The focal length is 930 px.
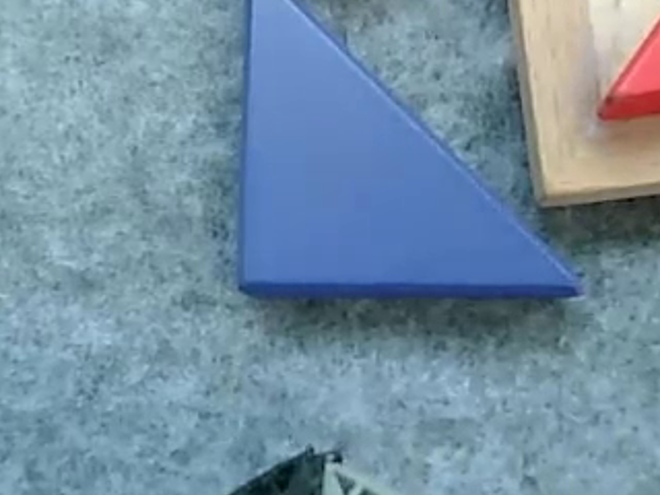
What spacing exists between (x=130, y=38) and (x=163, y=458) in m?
0.063

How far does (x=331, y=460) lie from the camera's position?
0.127 m

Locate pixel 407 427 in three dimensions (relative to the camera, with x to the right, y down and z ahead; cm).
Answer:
(1.1, 2.6, 13.1)

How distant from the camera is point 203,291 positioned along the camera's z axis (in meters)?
0.138

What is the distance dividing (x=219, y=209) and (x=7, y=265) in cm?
3.2

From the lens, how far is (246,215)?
0.130 m

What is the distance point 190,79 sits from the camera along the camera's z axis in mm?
144

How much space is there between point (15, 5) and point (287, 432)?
7.7cm

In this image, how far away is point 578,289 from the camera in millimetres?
125

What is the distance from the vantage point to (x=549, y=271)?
125 mm

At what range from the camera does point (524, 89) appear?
0.133 metres

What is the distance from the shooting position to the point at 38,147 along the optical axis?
14.4 cm

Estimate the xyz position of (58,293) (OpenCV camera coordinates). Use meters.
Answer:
(-0.040, 0.007, 0.139)

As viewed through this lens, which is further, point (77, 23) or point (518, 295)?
point (77, 23)

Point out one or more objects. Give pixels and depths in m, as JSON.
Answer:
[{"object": "dark blue triangle", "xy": [349, 190], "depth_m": 0.130}]
